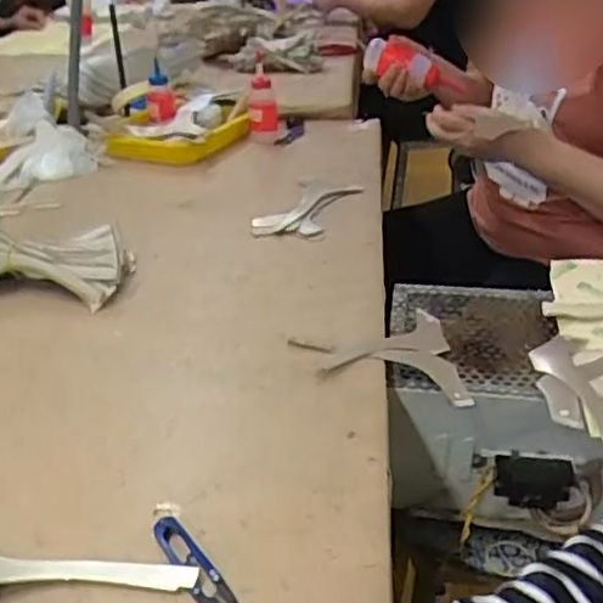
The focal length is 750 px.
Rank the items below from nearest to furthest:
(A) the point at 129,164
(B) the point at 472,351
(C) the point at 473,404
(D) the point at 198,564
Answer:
(D) the point at 198,564
(C) the point at 473,404
(B) the point at 472,351
(A) the point at 129,164

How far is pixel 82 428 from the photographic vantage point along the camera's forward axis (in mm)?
631

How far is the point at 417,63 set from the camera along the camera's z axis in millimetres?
1122

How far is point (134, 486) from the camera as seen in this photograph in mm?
571

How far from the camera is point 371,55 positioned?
1097mm

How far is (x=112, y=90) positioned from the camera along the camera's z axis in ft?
4.580

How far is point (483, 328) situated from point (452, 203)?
607 millimetres

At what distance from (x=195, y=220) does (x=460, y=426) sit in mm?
542

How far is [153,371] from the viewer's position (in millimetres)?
700

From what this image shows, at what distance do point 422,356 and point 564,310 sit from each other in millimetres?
192

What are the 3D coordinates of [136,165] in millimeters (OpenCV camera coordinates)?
(-258, -212, 1180)

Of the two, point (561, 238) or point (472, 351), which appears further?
point (561, 238)

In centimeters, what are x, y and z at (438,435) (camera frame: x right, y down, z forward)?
(13.3, 13.1, 72.5)

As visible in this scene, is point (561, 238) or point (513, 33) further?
point (513, 33)

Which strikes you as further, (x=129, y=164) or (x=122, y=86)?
(x=122, y=86)

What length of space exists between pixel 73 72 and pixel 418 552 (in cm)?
102.3

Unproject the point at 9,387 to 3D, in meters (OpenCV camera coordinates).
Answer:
(-0.270, 0.079, 0.694)

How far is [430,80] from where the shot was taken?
43.07 inches

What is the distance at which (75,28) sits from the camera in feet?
4.161

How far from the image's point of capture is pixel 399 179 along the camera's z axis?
2.313m

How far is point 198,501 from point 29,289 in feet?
1.311

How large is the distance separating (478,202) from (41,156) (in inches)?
27.81

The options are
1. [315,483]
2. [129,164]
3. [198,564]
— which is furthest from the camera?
[129,164]
